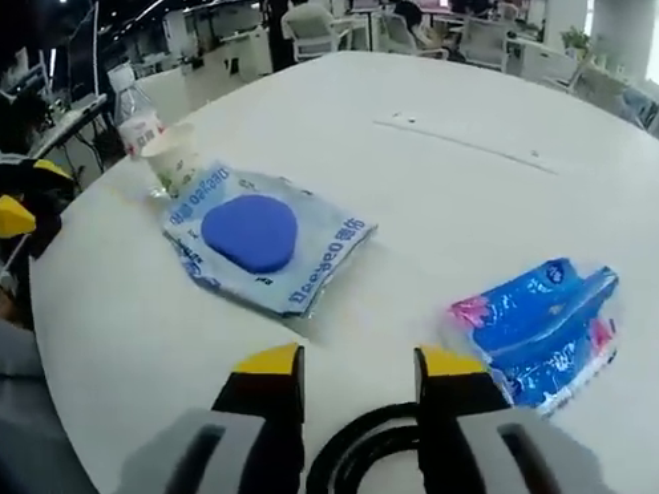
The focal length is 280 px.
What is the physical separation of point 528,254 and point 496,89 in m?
0.546

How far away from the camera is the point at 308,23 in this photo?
2.195 m

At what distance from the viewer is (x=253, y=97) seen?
0.571 metres

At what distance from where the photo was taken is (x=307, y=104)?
1.602 ft

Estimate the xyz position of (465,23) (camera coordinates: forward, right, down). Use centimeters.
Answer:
(191.4, 132.8, -227.3)

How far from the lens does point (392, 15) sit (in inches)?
64.42

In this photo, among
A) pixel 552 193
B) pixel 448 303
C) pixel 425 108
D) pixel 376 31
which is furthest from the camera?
pixel 376 31

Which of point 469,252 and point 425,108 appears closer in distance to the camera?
point 469,252

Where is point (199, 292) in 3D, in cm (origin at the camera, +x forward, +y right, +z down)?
(22.2, -11.2, 4.1)

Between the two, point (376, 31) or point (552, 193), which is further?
point (376, 31)

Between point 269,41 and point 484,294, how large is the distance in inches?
153.83

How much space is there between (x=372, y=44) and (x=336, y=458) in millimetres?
3717

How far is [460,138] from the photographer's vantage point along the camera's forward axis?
1.139 ft

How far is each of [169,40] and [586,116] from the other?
568.7cm

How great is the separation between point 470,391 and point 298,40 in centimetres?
322.8

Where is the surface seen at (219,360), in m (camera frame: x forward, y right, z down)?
(0.180, -0.080, 0.082)

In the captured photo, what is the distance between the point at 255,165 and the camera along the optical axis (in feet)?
1.143

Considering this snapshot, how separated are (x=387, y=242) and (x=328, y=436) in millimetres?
160

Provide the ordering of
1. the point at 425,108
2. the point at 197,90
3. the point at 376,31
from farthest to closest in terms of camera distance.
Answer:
the point at 197,90
the point at 376,31
the point at 425,108

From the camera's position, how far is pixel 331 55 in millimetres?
861

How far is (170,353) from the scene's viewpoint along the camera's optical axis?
0.185 metres

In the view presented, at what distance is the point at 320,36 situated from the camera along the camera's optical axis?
2.269 m
